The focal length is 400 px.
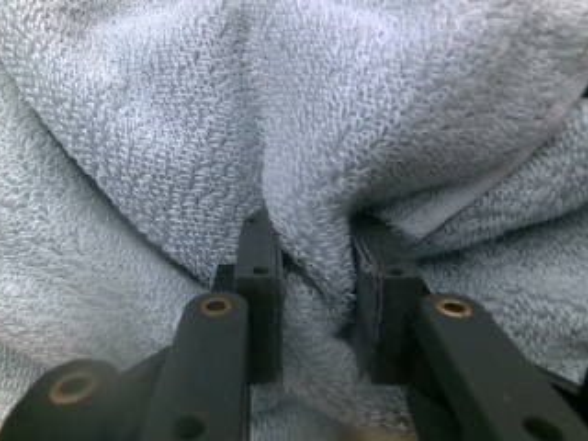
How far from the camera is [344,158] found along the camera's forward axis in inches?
3.39

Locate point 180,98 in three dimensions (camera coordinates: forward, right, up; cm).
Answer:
(10.8, -3.1, 3.4)

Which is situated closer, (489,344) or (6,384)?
(489,344)

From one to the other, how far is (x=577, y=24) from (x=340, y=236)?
2.48 inches

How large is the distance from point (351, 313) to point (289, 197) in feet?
0.099

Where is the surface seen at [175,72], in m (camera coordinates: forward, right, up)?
(0.106, -0.032, 0.040)

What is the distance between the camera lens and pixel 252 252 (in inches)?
3.38

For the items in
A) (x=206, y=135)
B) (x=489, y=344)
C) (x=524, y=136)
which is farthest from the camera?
(x=206, y=135)

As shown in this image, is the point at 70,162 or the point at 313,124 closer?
the point at 313,124

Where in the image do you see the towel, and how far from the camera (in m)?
[164, 138], 0.107 m

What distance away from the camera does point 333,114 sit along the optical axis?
8.7 cm

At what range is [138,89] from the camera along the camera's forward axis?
10.8 cm

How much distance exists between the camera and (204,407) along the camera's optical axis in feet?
0.163

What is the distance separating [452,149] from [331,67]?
0.102 ft

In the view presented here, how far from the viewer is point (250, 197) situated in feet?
0.381

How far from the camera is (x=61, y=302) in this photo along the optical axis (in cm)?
9.4

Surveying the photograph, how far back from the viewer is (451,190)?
9.4 centimetres

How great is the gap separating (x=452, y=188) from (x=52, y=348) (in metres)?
0.100
